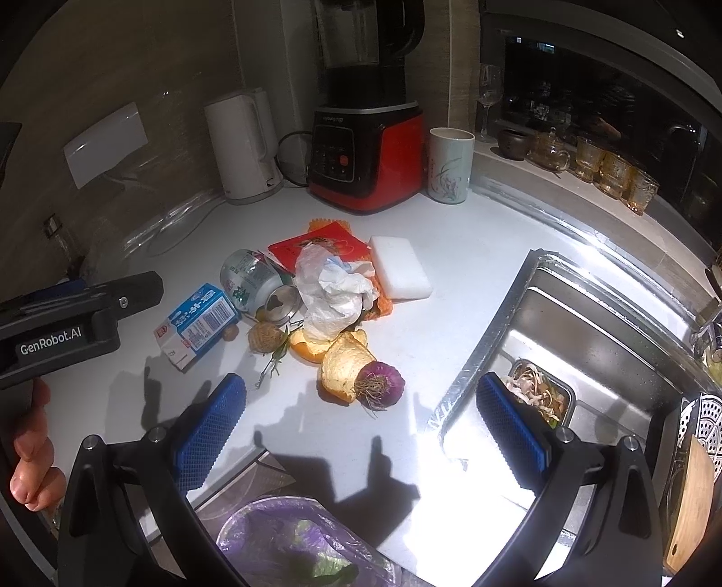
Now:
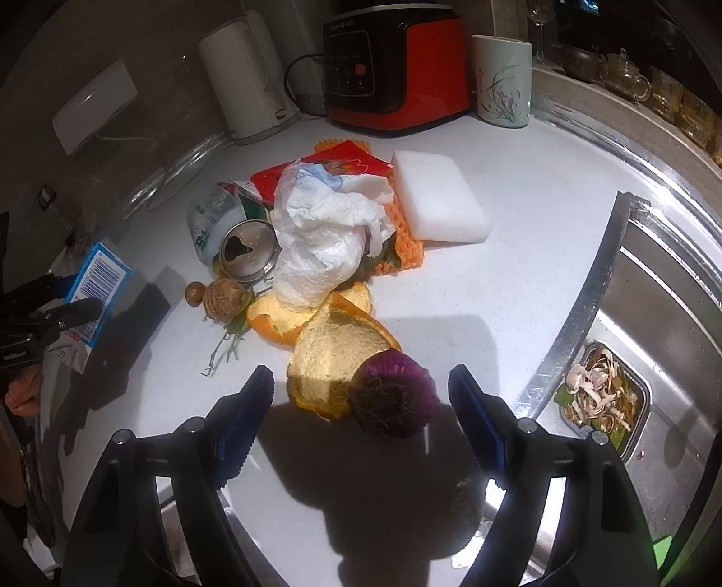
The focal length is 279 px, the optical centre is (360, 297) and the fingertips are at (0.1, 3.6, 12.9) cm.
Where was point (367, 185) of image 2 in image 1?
[362, 267]
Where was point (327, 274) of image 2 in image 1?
[344, 320]
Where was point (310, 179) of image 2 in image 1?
[333, 265]
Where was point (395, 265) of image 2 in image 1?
[376, 314]
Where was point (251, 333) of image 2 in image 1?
[287, 358]
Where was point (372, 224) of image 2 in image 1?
[369, 292]
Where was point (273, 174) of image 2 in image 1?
[289, 248]
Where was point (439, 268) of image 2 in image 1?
[401, 315]
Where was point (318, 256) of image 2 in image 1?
[338, 310]
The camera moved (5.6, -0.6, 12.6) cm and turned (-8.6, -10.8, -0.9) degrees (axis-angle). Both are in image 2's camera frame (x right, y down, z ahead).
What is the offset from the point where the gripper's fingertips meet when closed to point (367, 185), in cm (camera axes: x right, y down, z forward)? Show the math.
Match in image 1: (362, 267)
Lens distortion: small
Without the rotation = (362, 267) rotated by (8.6, 10.8, 0.9) degrees = (417, 223)
Disparity in x = 417 - 367 = 50 px
Pixels from centre = 417 - 360 = 57 px
Depth = (focal length · move right - pixels from centre · move ahead) / disparity = (279 · 5.6 - 57 · 12.6) / 50 = (1562.4 - 718.2) / 50 = 844.2 / 50 = 16.9 cm
Right of the camera ≈ 0.5 cm
Down from the camera ≈ -7.1 cm
Offset = (right, down, depth) - fingertips = (0.5, -7.1, 16.9) - (0.1, 3.6, 12.9) = (0.4, -10.7, 4.0) cm
Would the fingertips close on that exact spot? no
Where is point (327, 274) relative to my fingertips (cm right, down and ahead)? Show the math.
Match in image 1: (344, 320)
Lens distortion: small
Without the rotation = (344, 320) rotated by (8.6, 10.8, 0.9) degrees = (397, 278)
Disparity in x = 397 - 327 = 70 px
Pixels from centre = 397 - 360 = 37 px
Depth = (focal length · move right - pixels from centre · move ahead) / disparity = (279 · 5.6 - 37 · 12.6) / 70 = (1562.4 - 466.2) / 70 = 1096.2 / 70 = 15.7 cm
Right of the camera = (x - centre x) · depth / focal length = (327 - 360) · 15.7 / 279 = -1.9 cm
Down from the camera = (y - centre y) · depth / focal length = (274 - 297) · 15.7 / 279 = -1.3 cm
Offset = (right, down, depth) - fingertips = (-1.9, -1.3, 15.7) - (0.1, 3.6, 12.9) = (-2.0, -4.9, 2.8) cm
Would the fingertips close on that exact spot? no
